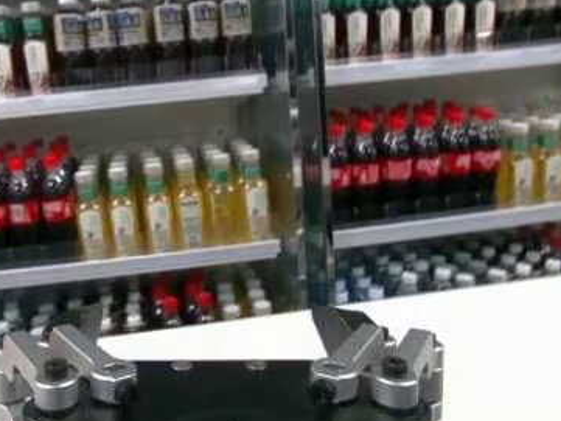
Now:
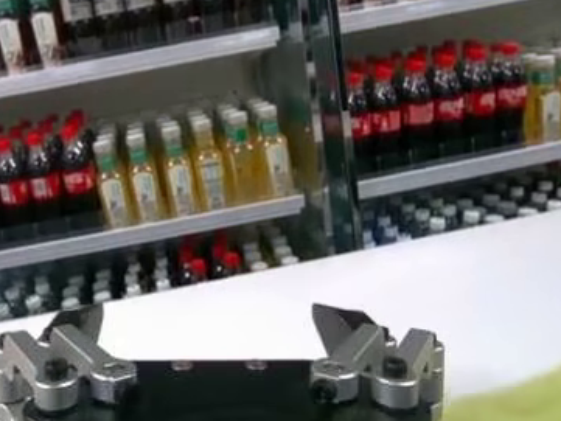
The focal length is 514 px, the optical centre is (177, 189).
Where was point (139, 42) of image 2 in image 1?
[129, 77]
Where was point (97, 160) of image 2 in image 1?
[77, 190]
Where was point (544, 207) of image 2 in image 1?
[513, 269]
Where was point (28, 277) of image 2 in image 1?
out of view
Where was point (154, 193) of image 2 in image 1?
[132, 227]
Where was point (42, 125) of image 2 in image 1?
[26, 149]
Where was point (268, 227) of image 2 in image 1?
[243, 269]
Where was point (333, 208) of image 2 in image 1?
[308, 255]
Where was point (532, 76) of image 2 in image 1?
[506, 142]
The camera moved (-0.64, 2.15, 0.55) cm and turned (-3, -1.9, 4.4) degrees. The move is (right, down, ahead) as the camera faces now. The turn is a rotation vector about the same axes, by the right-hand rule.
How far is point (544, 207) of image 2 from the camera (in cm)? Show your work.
In image 1: (513, 269)
Lens distortion: small
With the camera's turn undone = (513, 269) rotated by (3, 1.9, -4.4) degrees = (540, 216)
Shift in y = 216 − 207 = 9 px, too small to triangulate
Depth by eye ≈ 117.5 cm
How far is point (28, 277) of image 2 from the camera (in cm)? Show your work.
In image 1: out of view, so can't triangulate
Depth by eye ≈ 126.4 cm
